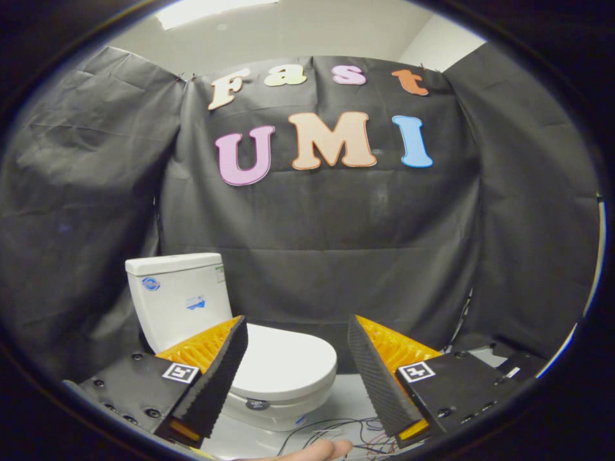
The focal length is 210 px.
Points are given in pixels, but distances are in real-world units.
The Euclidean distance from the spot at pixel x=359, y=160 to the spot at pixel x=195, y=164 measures 76.3cm.
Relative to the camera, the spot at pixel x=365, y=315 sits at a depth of 75.3cm.
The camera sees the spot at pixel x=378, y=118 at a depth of 74.4cm.
